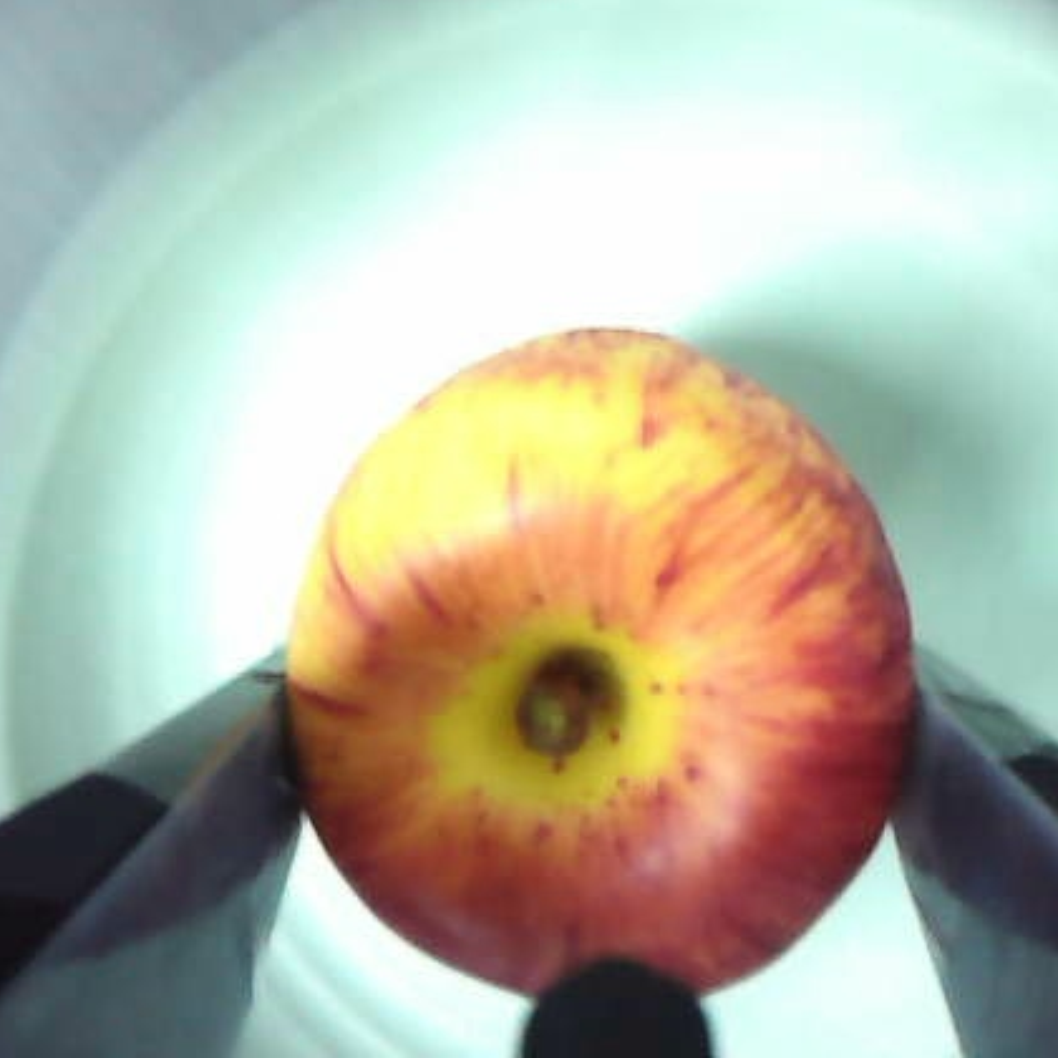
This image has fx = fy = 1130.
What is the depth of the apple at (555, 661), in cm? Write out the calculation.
Real size: about 6.1 cm
Endpoints: (288, 665), (910, 656)
Size in the image = sqrt((910 - 288)^2 + (665 - 656)^2) = 622 px
Depth = focal length * real size / size in the image = 1130 * 6.1 / 622 = 11.1 cm
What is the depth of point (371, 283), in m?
0.180
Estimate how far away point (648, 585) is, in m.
0.103
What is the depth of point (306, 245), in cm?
17.9
